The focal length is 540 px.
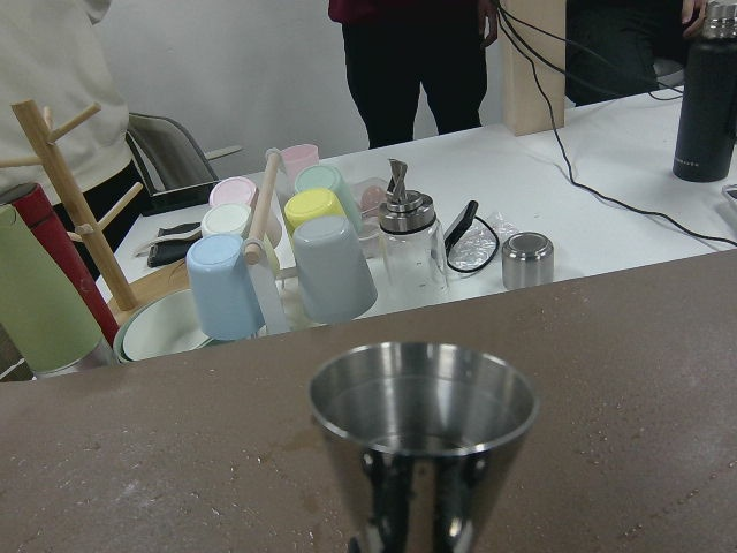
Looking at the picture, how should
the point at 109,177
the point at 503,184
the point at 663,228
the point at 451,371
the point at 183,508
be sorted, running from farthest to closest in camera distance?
the point at 109,177 > the point at 503,184 > the point at 663,228 > the point at 183,508 > the point at 451,371

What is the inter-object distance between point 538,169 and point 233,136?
5.403ft

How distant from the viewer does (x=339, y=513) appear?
12.22 inches

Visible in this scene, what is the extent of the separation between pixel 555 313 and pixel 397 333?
124 millimetres

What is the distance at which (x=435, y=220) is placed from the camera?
1.592ft

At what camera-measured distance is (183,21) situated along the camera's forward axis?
1.976 m

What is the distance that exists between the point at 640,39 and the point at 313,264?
1070 mm

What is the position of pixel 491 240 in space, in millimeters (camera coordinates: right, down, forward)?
(162, -53, 713)

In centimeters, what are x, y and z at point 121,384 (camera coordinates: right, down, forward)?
(-20.4, 8.6, 44.1)

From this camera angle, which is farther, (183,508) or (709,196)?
(709,196)

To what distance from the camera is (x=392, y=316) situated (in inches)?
17.82

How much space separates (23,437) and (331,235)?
0.288 metres

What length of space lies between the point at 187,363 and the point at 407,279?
20.6 centimetres

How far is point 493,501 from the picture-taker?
0.192 m

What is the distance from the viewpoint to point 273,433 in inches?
14.53

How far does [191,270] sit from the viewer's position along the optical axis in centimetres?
47.8

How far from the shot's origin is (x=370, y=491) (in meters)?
0.180

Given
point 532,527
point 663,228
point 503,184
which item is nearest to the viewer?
point 532,527

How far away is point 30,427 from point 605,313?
0.454 metres

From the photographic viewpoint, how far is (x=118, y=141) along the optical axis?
1039 millimetres

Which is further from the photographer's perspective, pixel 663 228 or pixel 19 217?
pixel 663 228

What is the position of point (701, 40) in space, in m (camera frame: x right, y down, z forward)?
(0.416, -0.299, 0.665)

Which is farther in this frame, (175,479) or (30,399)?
(30,399)
